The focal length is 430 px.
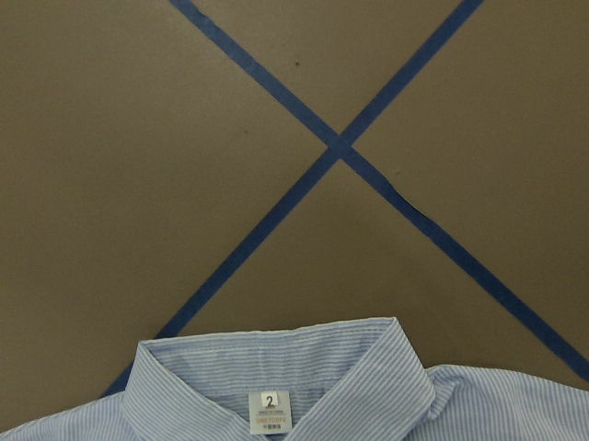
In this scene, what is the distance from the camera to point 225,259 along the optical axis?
271 millimetres

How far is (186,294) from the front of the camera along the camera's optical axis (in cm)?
27.1

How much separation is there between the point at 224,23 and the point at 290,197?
12.6cm

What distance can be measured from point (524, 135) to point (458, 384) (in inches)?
5.93

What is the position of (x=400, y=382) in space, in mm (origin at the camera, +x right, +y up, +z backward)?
(58, -90, -233)

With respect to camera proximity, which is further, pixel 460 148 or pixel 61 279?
pixel 61 279

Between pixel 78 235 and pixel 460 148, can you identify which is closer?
pixel 460 148

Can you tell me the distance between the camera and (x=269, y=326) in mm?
265

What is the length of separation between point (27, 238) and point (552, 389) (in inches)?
13.37

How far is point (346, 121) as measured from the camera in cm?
26.8

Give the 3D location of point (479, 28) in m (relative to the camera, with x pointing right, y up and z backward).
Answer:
(0.113, 0.117, -0.260)

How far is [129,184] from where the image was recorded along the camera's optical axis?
283 millimetres

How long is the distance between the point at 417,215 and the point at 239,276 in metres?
0.116

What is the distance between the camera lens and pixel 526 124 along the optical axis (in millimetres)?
253

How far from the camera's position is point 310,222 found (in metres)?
0.267

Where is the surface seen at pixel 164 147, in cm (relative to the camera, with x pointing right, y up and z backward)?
(-8.7, 4.8, -28.2)

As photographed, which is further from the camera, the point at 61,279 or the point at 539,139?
the point at 61,279

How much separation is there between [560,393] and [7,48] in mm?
423

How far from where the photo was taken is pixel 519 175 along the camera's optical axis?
25.1 centimetres

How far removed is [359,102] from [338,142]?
1.13 inches

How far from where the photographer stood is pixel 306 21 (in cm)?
27.6
